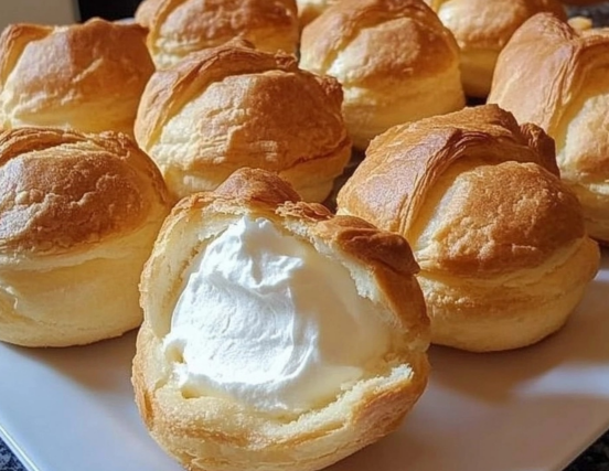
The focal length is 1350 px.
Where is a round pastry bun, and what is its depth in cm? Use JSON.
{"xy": [479, 224], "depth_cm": 36.4}
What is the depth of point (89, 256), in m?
0.372
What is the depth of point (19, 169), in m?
0.377
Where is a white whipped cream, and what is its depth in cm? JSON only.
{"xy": [271, 323], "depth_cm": 33.2}
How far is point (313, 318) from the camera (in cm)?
32.8
